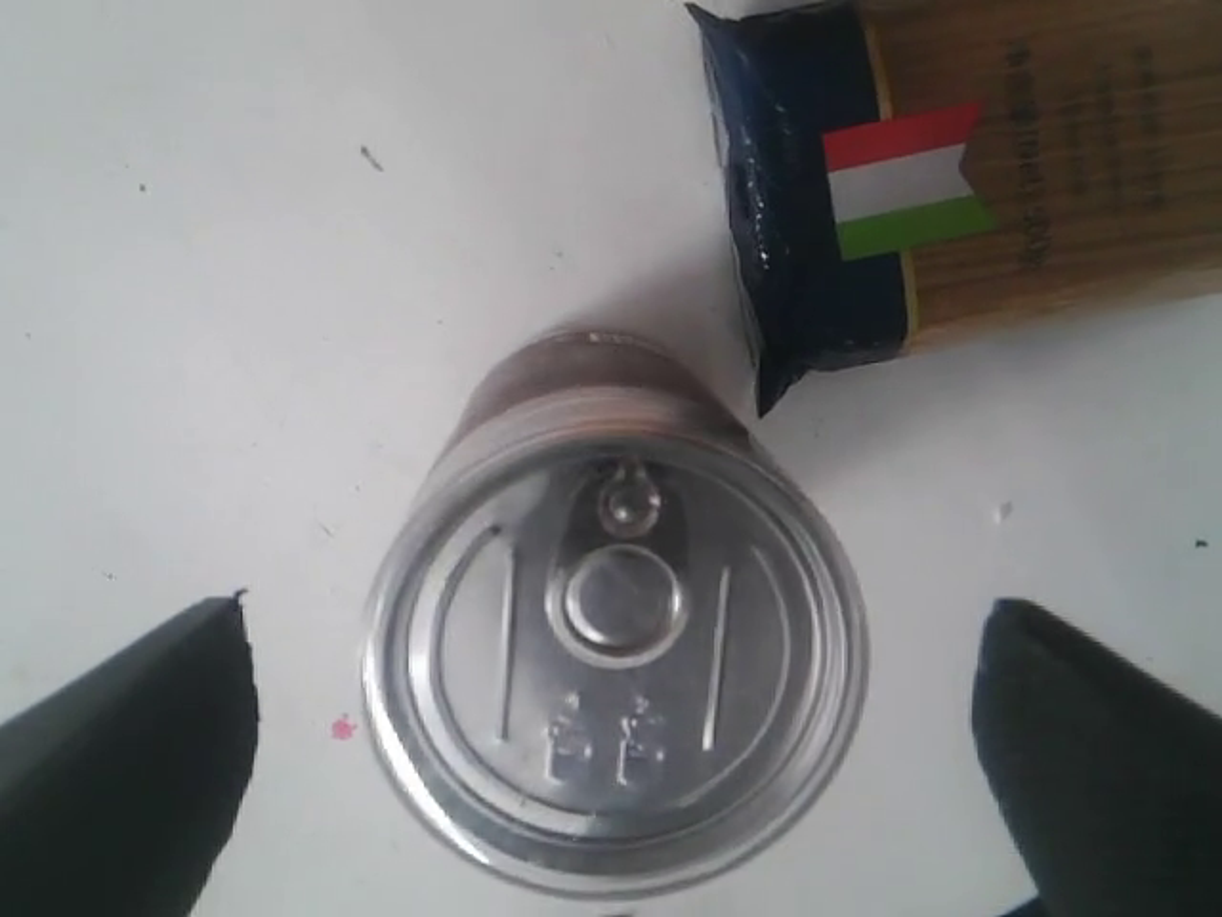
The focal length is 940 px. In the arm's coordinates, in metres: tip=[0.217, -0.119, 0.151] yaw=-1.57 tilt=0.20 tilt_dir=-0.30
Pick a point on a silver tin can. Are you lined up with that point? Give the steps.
Silver tin can: pixel (617, 650)
Spot straight below the gripper: (612, 611)
Offset right in the image ≈ 0.001 m
Offset up in the image ≈ -0.006 m
Image right, in the arm's axes = (cos(yaw), sin(yaw)) = (cos(-1.57), sin(-1.57)) = (0.001, -1.000)
Image up, in the arm's axes = (-sin(yaw), cos(yaw)) = (1.000, 0.001)
Move = offset right * image right + offset up * image up = 0.001 * (0.001, -1.000) + (-0.006) * (1.000, 0.001) = (-0.006, -0.001) m
Goal = tip + move = (0.217, -0.119) + (-0.006, -0.001) = (0.211, -0.120) m
Length of the move = sqrt((-0.006)^2 + (-0.001)^2) = 0.006 m
Lined up (within 0.02 m)? 0.006 < 0.02, so yes
